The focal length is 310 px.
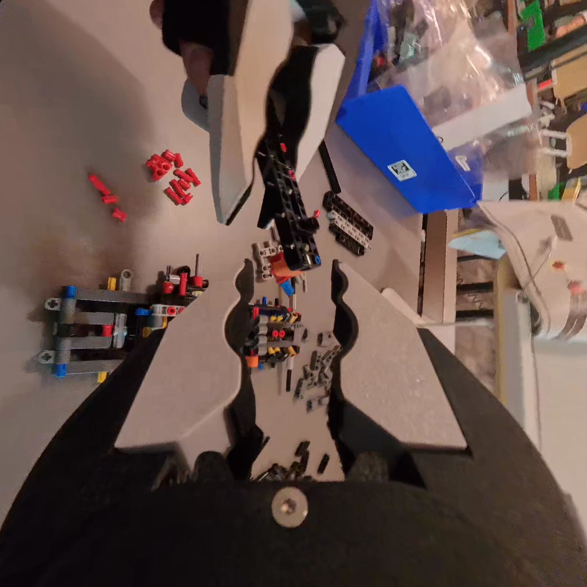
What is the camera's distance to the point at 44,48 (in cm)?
20.7

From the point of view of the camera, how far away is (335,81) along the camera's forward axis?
0.561 ft

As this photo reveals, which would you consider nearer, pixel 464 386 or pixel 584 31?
pixel 464 386

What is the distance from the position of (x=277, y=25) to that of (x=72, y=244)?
0.18 m

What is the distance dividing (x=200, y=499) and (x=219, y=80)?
145 millimetres

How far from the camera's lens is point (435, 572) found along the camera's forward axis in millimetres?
43

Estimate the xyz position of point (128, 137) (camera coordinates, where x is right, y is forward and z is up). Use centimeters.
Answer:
(-12.8, 24.0, 12.1)

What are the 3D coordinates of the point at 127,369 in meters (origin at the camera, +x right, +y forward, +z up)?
(-0.042, 0.078, -0.019)

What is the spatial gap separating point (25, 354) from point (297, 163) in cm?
20.0

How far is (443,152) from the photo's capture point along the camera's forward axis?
423mm

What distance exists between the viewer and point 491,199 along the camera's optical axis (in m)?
2.17

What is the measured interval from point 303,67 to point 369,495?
183 mm

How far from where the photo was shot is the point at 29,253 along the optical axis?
194 millimetres

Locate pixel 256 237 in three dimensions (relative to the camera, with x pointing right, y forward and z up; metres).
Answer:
(-0.038, 0.319, 0.058)

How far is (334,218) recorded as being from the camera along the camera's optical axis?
40.1cm

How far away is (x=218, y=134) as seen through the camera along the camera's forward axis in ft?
0.45

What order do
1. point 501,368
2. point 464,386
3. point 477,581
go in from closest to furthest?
1. point 477,581
2. point 464,386
3. point 501,368

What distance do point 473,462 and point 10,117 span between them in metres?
0.29

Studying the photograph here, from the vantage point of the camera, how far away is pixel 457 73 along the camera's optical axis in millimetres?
427

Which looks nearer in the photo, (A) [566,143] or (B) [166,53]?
(B) [166,53]

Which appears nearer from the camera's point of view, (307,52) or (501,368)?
(307,52)

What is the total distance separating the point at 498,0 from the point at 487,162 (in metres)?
2.85

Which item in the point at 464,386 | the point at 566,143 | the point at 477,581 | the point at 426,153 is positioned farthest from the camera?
the point at 566,143
